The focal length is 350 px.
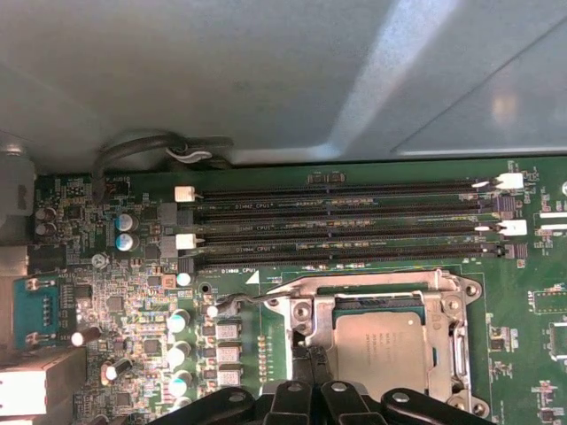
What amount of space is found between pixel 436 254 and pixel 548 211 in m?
0.060

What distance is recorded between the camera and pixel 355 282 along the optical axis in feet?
0.537

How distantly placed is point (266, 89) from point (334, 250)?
0.297 ft

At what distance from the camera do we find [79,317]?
16.5 centimetres

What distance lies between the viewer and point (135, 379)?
0.536ft

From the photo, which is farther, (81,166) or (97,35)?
(81,166)

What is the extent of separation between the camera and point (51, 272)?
0.163m

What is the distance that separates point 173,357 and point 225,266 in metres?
0.046

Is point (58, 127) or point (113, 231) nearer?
point (58, 127)

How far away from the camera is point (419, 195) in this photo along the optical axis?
16.5cm

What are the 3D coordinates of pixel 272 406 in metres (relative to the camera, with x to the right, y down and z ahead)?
(-0.003, 0.055, 0.101)

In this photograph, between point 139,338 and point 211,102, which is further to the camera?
point 139,338

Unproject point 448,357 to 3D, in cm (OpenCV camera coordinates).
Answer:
(7.5, 6.4, 15.7)

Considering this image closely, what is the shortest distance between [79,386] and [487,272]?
19.8cm

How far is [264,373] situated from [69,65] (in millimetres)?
143

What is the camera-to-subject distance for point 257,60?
0.258 ft

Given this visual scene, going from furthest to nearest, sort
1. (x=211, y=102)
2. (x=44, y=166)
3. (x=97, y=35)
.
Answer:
(x=44, y=166) → (x=211, y=102) → (x=97, y=35)

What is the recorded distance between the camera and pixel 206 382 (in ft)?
0.534

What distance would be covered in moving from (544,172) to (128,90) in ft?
0.607

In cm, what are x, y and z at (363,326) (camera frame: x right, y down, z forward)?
(3.6, 4.9, 15.6)

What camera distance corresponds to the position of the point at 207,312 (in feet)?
0.535

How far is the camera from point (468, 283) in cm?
16.4

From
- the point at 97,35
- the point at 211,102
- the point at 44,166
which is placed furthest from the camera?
the point at 44,166
